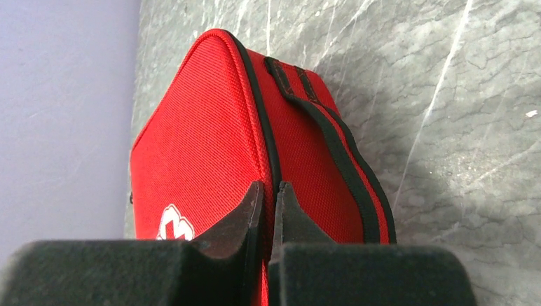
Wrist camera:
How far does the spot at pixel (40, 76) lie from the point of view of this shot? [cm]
Around 63.7 centimeters.
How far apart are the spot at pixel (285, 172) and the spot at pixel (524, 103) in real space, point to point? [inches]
I get 4.8 inches.
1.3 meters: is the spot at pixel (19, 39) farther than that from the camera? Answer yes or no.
no
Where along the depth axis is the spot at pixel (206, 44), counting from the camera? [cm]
19.0 centimeters or so.
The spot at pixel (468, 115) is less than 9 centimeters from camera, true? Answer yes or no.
no
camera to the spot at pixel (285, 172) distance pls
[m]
I'd estimate 0.149 meters.
